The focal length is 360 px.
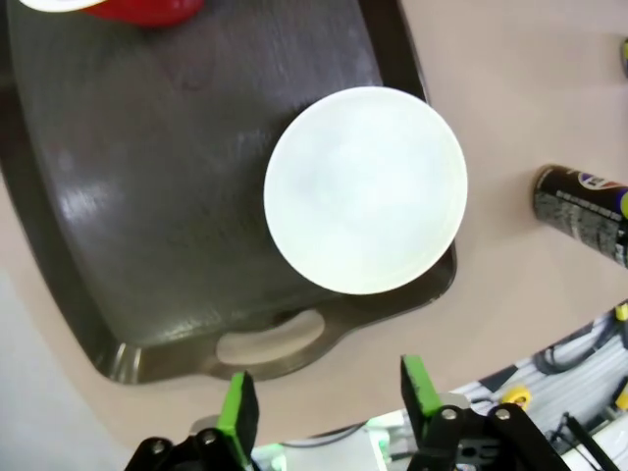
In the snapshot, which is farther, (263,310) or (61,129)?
(263,310)

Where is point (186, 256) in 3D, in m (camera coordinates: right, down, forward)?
(-0.084, 0.009, 0.241)

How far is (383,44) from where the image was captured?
21.1 centimetres

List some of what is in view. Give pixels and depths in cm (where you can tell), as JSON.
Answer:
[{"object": "bowl", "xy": [365, 189]}, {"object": "tray", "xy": [148, 206], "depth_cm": 22.2}]

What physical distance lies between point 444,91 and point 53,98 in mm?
276

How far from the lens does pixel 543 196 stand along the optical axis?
0.846ft

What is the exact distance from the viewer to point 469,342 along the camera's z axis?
336mm

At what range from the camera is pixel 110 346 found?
0.256 m

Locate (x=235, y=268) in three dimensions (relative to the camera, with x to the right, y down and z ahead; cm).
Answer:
(-5.0, 1.8, 24.9)

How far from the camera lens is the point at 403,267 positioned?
21.2cm

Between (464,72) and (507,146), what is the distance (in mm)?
77

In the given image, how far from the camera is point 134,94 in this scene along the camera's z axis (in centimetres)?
19.2

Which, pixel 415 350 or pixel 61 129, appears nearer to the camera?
pixel 61 129

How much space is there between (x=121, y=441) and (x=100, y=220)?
0.786ft

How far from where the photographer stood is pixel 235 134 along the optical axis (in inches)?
8.48

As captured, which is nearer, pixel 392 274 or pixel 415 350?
pixel 392 274

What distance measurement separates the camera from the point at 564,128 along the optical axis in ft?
0.890

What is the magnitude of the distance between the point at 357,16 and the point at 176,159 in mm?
152
